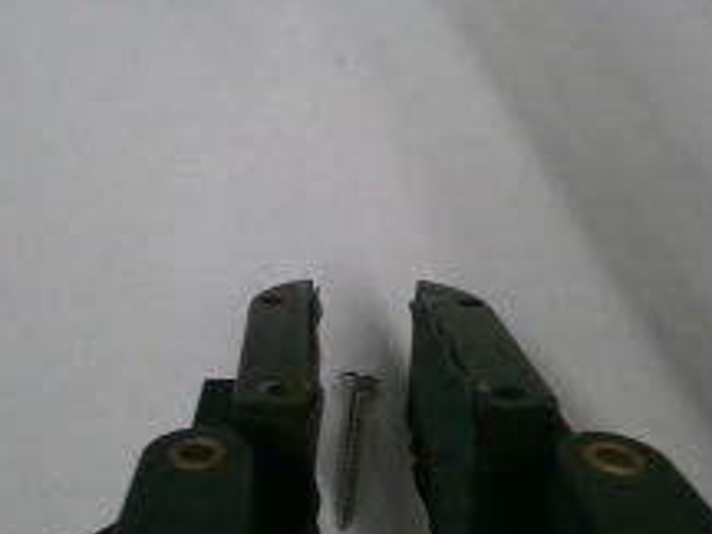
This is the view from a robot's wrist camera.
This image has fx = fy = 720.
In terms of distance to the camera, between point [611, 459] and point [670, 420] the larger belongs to point [670, 420].
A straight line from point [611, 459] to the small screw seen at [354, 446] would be 2.1 inches long.
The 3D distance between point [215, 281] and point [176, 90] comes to 1.7 inches.
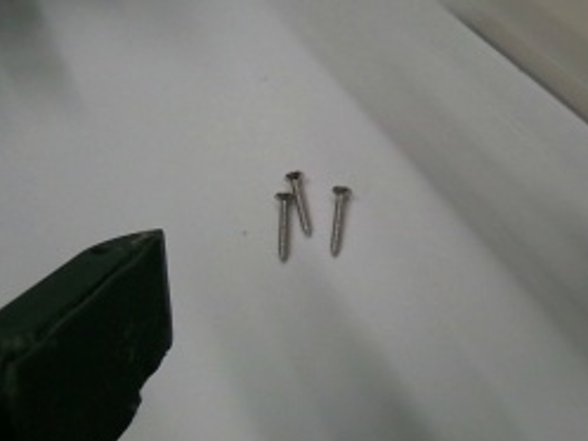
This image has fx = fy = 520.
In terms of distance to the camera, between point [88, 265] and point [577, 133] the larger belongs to point [577, 133].
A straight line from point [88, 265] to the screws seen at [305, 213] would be 4.2 inches long.
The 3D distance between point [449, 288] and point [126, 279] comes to 4.3 inches.
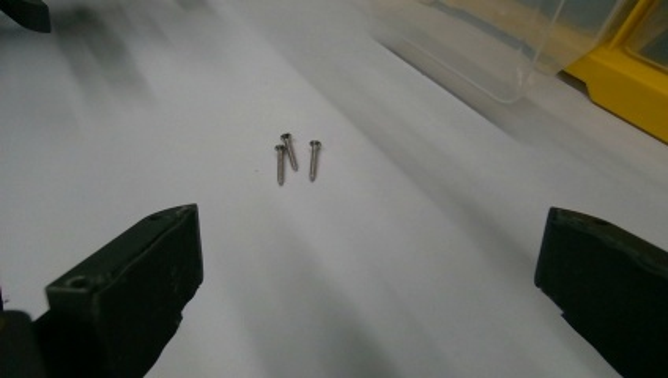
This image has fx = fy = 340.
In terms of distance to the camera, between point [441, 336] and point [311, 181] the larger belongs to point [311, 181].
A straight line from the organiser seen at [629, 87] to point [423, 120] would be 4.3 inches long.
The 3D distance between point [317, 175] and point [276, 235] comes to 1.6 inches.
